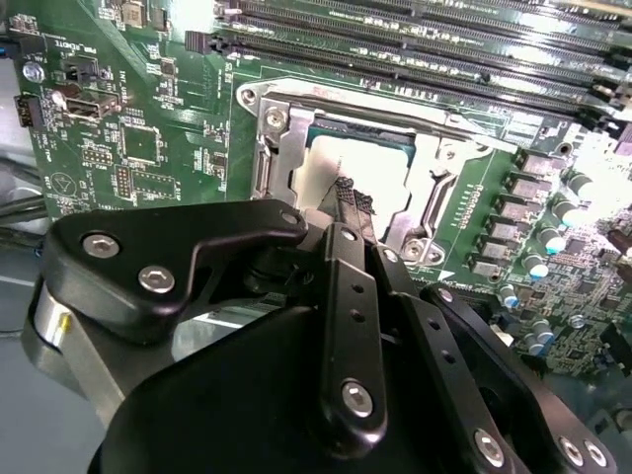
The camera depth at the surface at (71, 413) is 0.16 metres.
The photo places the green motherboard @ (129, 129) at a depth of 0.17 metres.
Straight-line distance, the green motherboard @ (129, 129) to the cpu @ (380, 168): 0.11 metres.
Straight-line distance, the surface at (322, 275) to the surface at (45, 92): 0.15 metres.
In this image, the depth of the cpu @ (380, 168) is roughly 0.16 metres.
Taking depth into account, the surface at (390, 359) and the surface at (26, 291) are 0.21 metres apart.
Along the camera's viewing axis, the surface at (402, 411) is 0.07 metres out.
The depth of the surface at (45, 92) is 0.16 metres.
